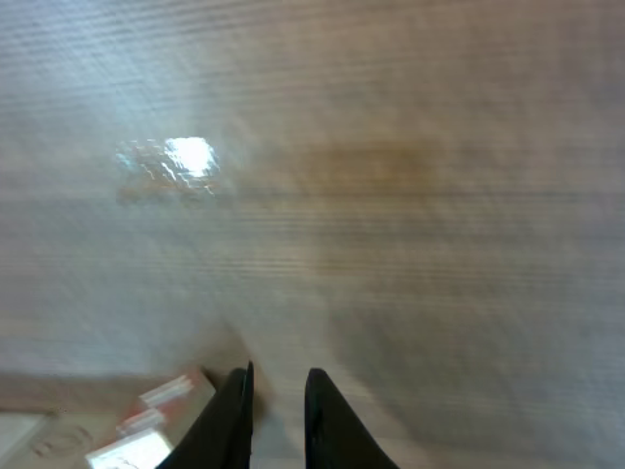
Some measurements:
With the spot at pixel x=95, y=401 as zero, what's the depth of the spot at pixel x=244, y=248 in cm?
-2.5

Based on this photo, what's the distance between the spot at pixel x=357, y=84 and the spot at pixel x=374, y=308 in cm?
6.0

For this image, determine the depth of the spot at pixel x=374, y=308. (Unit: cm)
12.1

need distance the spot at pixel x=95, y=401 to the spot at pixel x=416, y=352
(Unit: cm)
11.5

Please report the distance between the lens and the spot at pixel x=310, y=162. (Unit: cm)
11.4

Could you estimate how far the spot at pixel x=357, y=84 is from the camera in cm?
10.7

